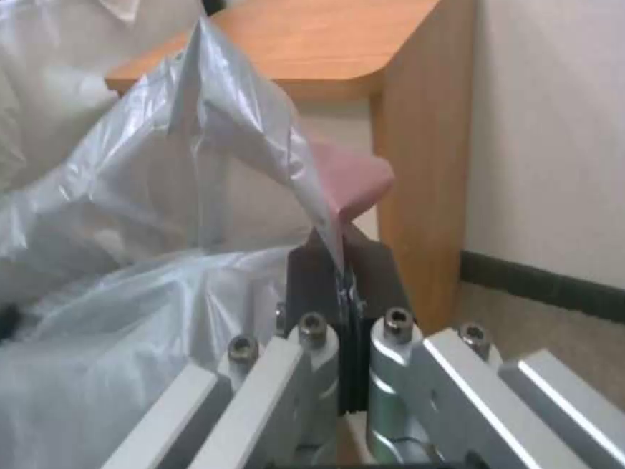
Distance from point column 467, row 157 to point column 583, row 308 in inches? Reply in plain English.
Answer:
Roughly 11 inches in a straight line.
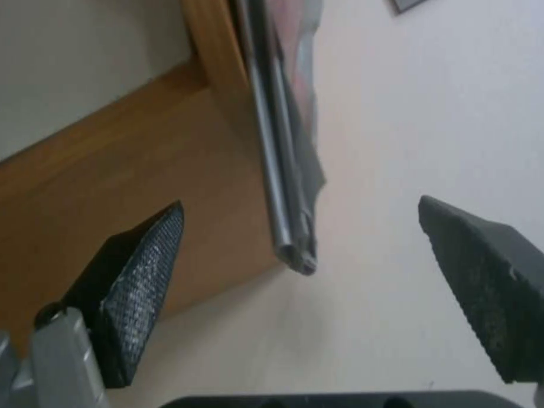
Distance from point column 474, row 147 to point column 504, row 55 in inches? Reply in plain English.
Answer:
Roughly 4 inches in a straight line.
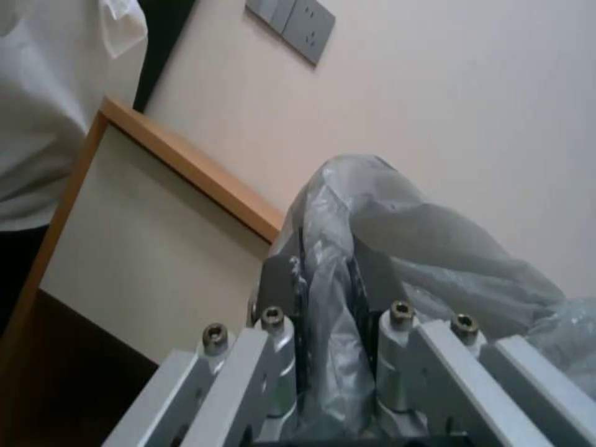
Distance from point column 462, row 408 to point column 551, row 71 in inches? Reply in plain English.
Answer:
Roughly 31 inches in a straight line.
